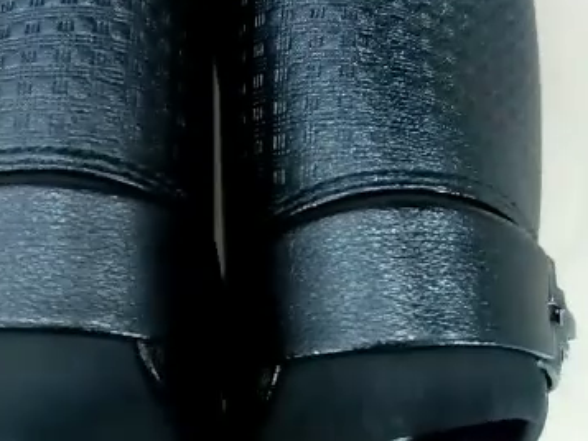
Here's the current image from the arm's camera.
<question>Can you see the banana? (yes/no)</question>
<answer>No</answer>
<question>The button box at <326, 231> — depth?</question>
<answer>Not in frame</answer>
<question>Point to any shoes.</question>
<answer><48, 71></answer>
